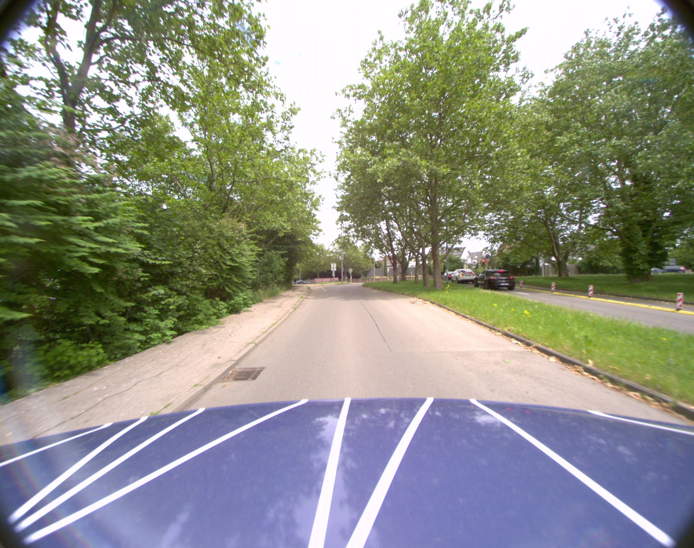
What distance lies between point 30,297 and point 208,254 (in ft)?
12.9

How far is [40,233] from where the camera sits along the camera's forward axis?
8.66 feet

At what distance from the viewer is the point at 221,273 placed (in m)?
8.12

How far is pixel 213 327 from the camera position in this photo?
702 centimetres

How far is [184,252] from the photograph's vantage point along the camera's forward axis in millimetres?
7029

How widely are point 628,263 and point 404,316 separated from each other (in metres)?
21.2

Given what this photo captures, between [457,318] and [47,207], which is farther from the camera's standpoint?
[457,318]

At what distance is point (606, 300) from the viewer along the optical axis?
43.2 ft

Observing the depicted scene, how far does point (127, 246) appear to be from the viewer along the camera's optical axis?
14.3ft

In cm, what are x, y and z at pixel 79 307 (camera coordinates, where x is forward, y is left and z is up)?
(397, 437, -50)

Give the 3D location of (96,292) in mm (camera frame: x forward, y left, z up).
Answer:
(4153, 4289, -267)

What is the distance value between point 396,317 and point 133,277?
7087 millimetres

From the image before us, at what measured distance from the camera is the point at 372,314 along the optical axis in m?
9.29

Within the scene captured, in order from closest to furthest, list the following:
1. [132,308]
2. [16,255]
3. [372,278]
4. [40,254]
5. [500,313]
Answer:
[16,255] < [40,254] < [132,308] < [500,313] < [372,278]

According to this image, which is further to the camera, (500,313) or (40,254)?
(500,313)

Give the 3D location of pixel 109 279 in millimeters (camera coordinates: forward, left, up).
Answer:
(4117, 4034, -53)

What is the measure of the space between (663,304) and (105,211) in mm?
20674

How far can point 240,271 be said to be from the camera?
397 inches

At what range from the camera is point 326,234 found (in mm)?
36201

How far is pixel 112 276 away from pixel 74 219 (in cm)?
123

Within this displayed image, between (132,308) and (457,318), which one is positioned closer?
(132,308)

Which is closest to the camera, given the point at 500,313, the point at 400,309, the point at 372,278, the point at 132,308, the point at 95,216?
the point at 95,216

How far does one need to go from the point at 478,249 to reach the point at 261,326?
6435cm
